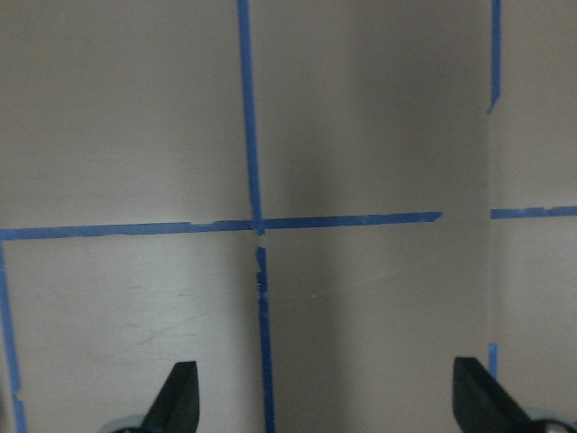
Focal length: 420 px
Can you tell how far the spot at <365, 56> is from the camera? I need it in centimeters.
39.7 centimeters
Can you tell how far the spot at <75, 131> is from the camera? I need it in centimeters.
37.7 centimeters
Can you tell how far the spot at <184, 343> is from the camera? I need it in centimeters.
41.0 centimeters
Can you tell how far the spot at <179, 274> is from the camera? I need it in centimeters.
40.2 centimeters
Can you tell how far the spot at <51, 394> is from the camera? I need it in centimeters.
40.3 centimeters
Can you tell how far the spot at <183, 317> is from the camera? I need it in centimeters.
40.7 centimeters
